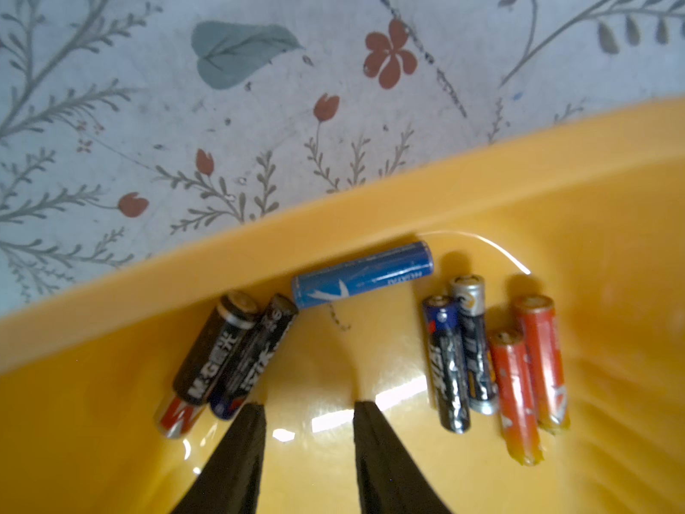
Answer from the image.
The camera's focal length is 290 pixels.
The range from the camera to the surface at (209,158) is 87 millimetres.
The depth of the surface at (454,24) is 87 millimetres.
As far as I can tell, the surface at (516,55) is 89 millimetres from the camera.
